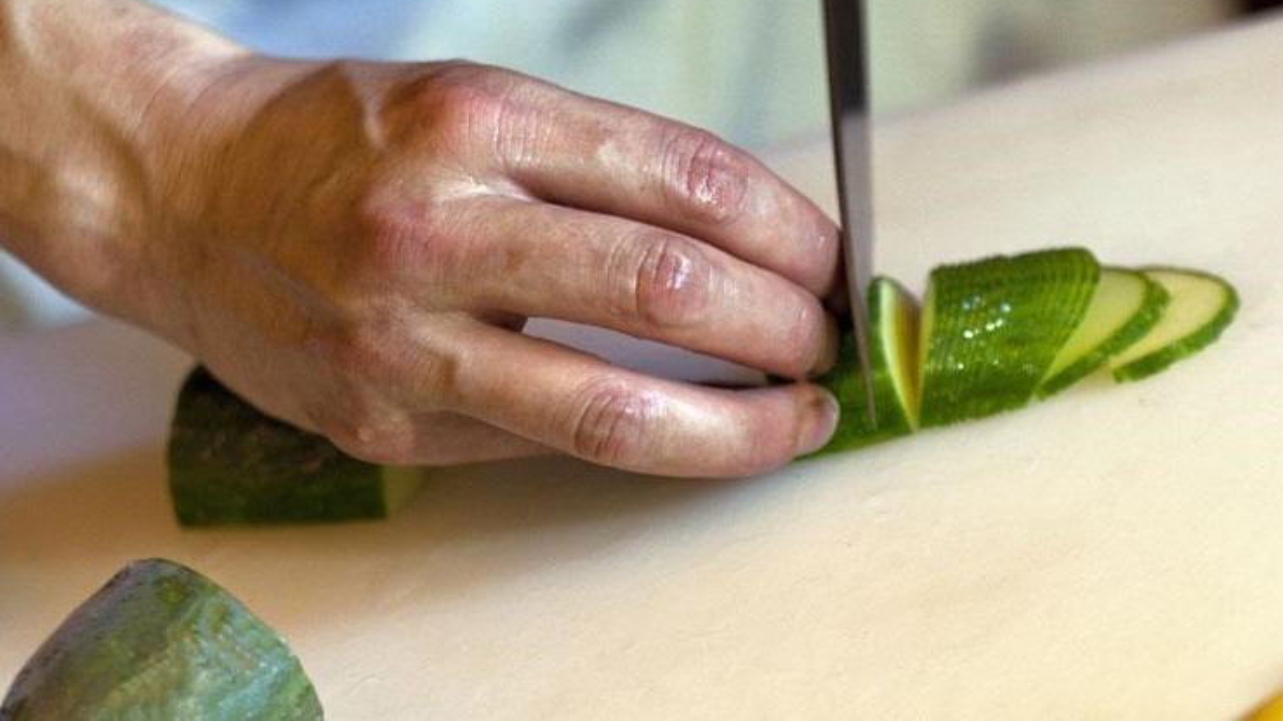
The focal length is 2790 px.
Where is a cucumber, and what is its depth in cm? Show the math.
Pixel: (1016, 339)
Opposite edges: (822, 381), (1231, 287)
Span in the image = sqrt((1231 - 822)^2 + (381 - 287)^2) = 420 px
True span ≈ 9.8 cm
Depth = focal length * true span / span in the image = 2790 * 9.8 / 420 = 65.1 cm
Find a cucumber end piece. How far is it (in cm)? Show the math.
Pixel: (266, 468)
Opposite edges: (169, 443), (405, 502)
Span in the image = sqrt((405 - 169)^2 + (502 - 443)^2) = 243 px
True span ≈ 5.8 cm
Depth = focal length * true span / span in the image = 2790 * 5.8 / 243 = 66.6 cm
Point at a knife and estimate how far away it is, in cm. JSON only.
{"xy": [846, 75], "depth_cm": 68.4}
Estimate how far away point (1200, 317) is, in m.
0.662
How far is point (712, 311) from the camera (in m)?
0.607
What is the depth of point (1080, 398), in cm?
65.5
